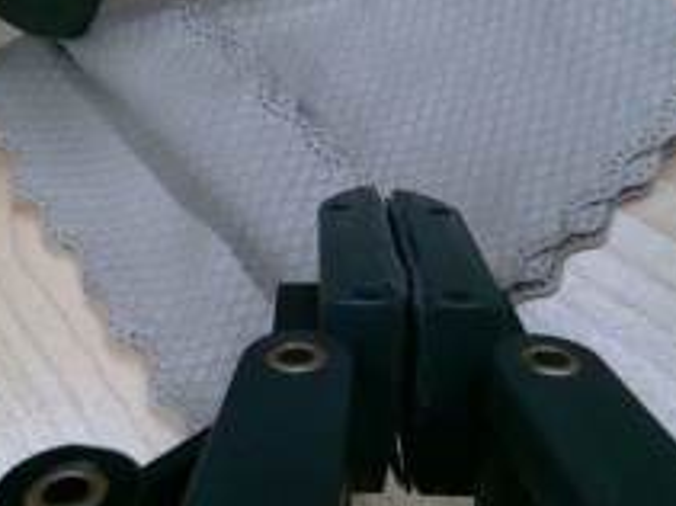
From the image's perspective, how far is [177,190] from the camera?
128 millimetres

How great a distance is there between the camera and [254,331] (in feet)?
0.353

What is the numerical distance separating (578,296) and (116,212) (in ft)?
0.282

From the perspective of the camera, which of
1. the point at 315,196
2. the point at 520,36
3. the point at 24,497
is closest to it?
the point at 24,497

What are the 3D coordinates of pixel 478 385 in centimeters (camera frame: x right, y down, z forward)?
(1.5, 1.4, 7.7)

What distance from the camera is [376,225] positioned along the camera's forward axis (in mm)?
91

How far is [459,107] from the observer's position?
5.04 inches

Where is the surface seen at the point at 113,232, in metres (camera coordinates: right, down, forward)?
(-0.042, -0.004, 0.129)

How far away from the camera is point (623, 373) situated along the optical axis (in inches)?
4.56

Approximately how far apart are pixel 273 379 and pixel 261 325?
42 millimetres

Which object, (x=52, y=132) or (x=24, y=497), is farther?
(x=52, y=132)

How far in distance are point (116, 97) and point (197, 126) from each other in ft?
0.096

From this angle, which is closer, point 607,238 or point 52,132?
point 607,238

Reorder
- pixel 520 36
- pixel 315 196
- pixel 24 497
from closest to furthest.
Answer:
1. pixel 24 497
2. pixel 315 196
3. pixel 520 36

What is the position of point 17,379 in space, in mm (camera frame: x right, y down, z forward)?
(-59, 23, 127)

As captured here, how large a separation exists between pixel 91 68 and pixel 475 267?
105mm

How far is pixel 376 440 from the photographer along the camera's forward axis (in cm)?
7.8

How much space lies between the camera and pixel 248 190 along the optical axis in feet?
0.379

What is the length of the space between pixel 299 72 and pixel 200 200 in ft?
0.119

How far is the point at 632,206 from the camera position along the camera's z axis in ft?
0.428

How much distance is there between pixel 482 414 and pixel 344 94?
3.04 inches

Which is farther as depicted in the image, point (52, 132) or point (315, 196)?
point (52, 132)

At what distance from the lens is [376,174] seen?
12.3 centimetres
